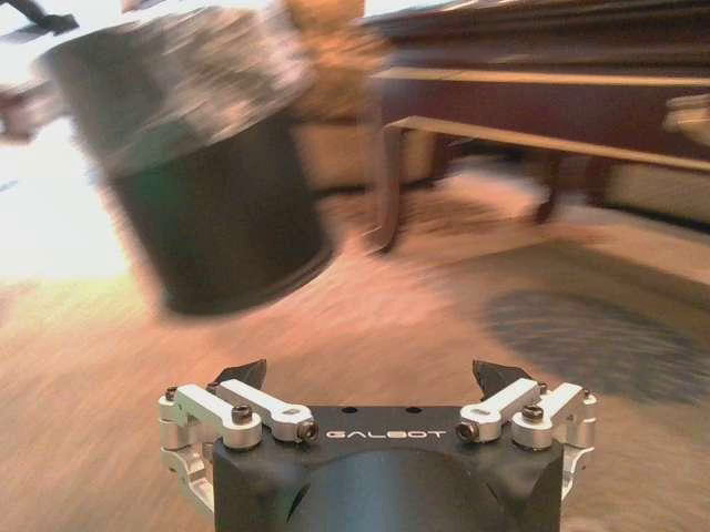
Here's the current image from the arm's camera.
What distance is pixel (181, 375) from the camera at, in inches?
22.4 inches
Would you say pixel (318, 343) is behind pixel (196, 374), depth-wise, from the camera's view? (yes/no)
yes
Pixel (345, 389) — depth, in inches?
22.3 inches
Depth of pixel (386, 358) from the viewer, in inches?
25.3 inches
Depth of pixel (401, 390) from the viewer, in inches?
22.7 inches
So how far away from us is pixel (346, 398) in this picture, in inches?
21.8 inches
